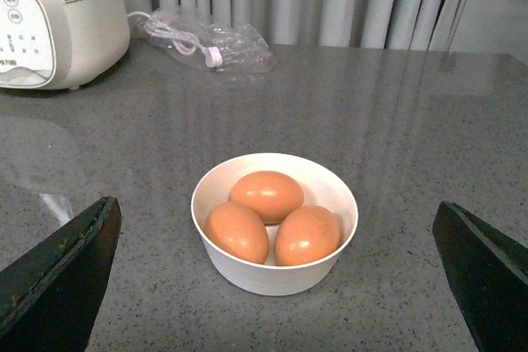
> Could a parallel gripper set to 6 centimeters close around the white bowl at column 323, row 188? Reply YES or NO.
NO
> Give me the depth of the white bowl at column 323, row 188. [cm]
The camera is 30.9 centimeters from the white bowl at column 323, row 188.
